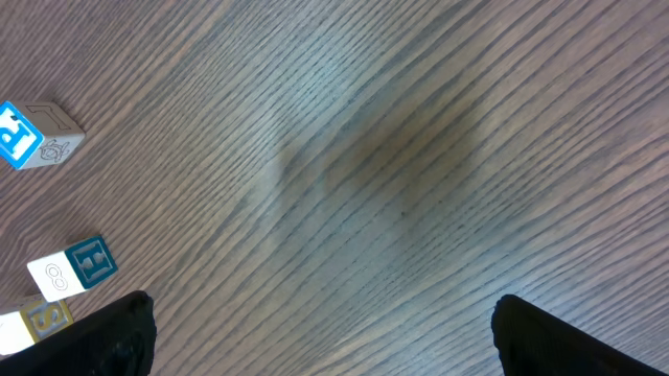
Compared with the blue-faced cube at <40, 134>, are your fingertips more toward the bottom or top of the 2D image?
bottom
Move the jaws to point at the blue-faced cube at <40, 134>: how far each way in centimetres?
left: 17.7 cm; up: 1.6 cm
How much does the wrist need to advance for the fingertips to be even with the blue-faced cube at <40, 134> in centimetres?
12.5 cm
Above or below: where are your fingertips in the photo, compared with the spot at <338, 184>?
below
